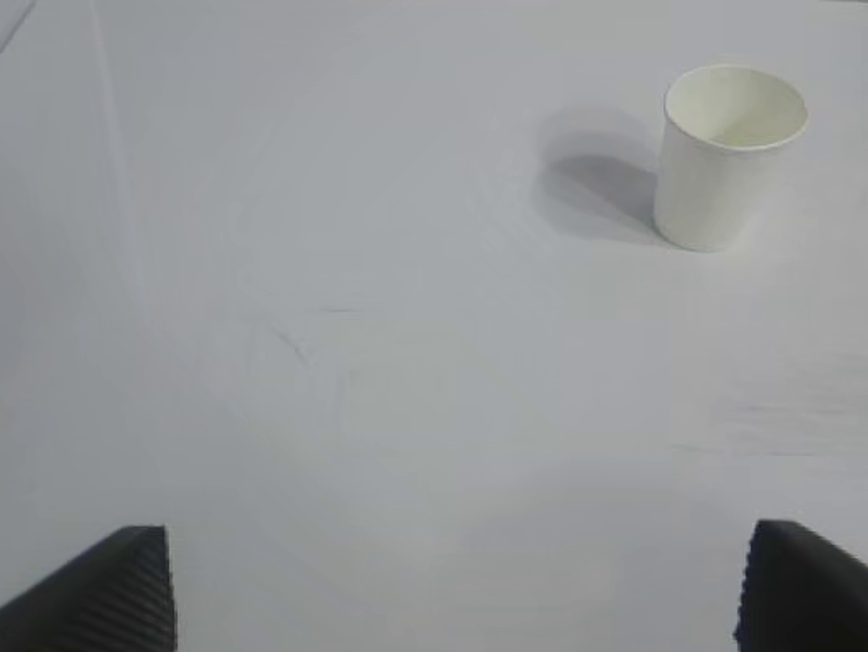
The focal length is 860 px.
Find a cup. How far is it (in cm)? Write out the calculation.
Location: (733, 118)
Edge pixels: (666, 124), (767, 184)
Apparent size = sqrt((767 - 666)^2 + (184 - 124)^2) = 117 px
Actual size ≈ 6.3 cm
Depth = focal length * actual size / apparent size = 860 * 6.3 / 117 = 46.3 cm
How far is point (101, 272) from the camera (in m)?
0.489
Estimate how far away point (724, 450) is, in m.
0.425
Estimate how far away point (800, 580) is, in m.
0.106
